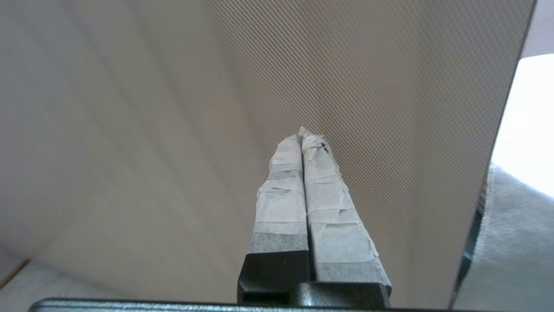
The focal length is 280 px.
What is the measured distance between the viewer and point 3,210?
64.8 centimetres

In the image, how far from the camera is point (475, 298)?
267 mm

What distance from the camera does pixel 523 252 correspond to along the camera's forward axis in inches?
9.40

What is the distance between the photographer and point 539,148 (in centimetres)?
26.5

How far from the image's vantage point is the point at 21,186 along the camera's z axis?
50.2cm

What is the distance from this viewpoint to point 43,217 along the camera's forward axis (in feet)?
1.898

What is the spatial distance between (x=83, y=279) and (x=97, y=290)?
9.5cm

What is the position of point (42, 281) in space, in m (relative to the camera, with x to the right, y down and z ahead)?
(-0.839, 0.439, 0.978)

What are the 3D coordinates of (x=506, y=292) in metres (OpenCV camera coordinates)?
(0.210, 0.125, 0.253)

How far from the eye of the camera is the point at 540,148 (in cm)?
26.5

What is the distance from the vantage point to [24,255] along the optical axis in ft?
3.385

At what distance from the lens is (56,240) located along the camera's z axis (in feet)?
2.198

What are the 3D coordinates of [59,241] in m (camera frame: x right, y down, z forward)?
(-0.531, 0.204, 0.667)
